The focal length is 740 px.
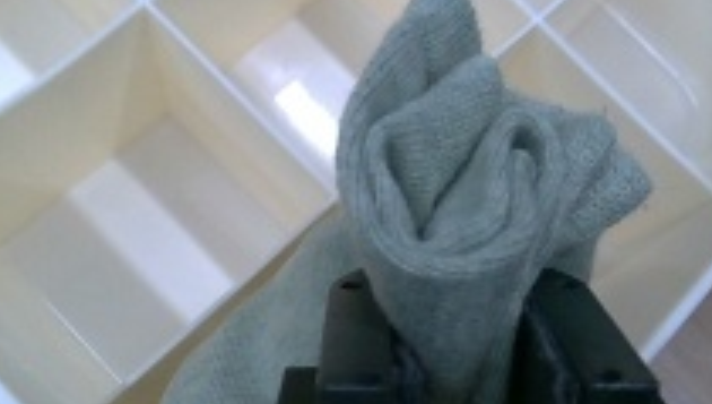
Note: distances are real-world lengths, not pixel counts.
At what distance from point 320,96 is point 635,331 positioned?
11.3 cm

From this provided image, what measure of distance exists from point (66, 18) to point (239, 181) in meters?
0.07

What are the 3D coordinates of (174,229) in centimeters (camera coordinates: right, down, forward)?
(-4.6, 0.7, 19.1)

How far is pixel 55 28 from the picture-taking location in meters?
0.20

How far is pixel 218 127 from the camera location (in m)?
0.18

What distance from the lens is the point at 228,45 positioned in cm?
19.8

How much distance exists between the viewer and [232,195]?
195 mm

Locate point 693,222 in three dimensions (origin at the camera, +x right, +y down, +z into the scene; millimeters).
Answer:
(77, 5, 164)

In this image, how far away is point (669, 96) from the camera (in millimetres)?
220

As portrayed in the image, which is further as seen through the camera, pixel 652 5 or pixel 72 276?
pixel 652 5

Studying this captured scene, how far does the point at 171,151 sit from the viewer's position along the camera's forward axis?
19.7cm

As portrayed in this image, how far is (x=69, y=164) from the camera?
18.1 centimetres

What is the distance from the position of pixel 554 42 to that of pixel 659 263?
0.180 feet

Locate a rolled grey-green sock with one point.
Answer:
(469,208)

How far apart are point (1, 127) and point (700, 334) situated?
0.18 metres

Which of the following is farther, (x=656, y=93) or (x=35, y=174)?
(x=656, y=93)

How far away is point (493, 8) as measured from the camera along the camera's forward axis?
0.18 meters
